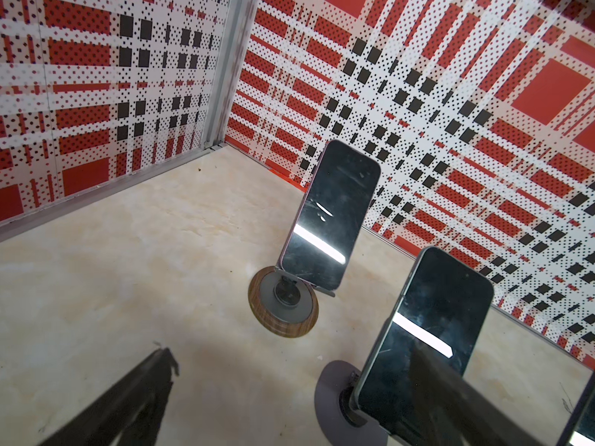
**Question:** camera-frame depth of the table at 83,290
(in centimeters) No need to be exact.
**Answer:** 23 centimetres.

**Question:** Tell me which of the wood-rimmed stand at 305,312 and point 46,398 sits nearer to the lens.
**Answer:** Point 46,398.

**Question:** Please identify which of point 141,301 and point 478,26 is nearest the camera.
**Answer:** Point 141,301.

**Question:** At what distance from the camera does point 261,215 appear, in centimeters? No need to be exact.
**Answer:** 43 centimetres.

